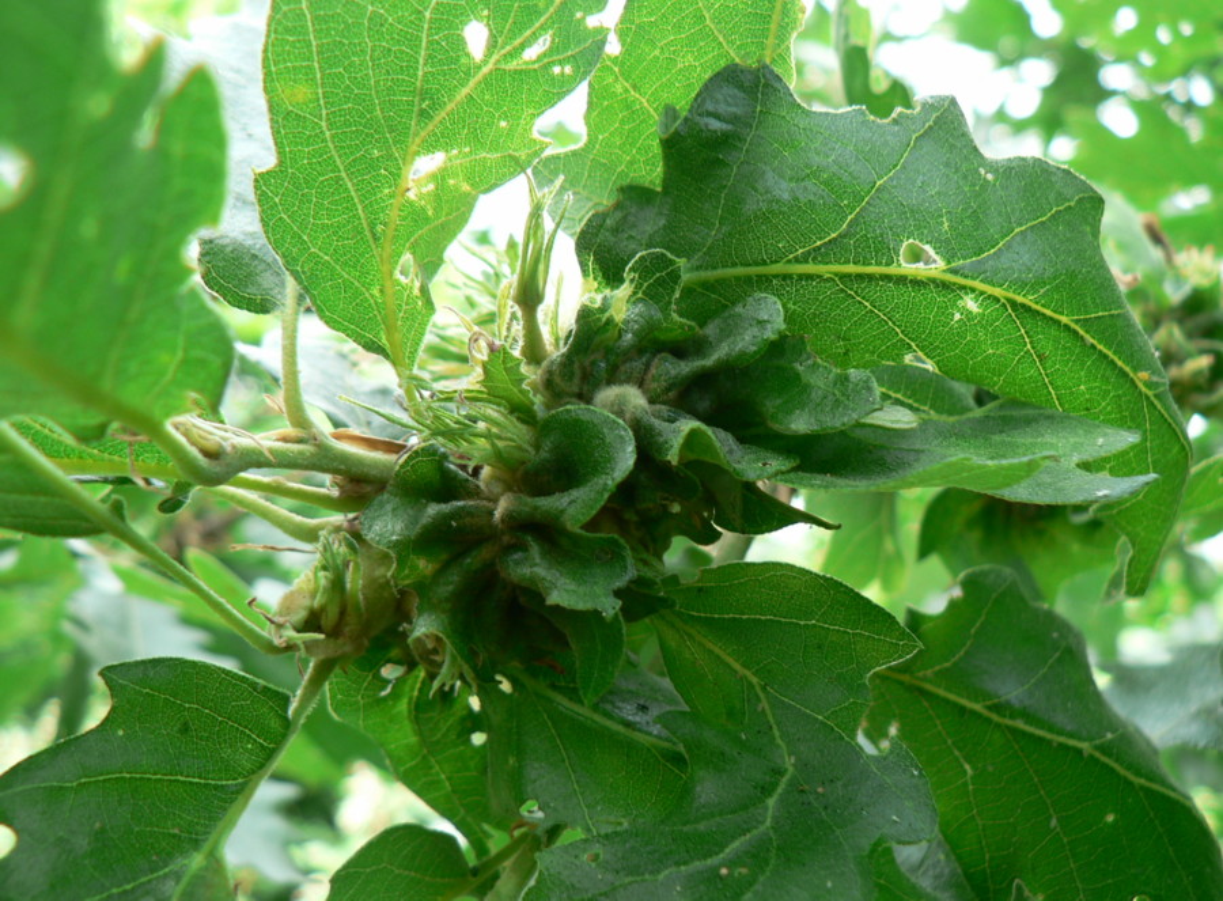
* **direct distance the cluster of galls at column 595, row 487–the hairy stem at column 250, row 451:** 1.6 inches
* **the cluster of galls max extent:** 2.5 inches
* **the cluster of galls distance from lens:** 7.8 inches
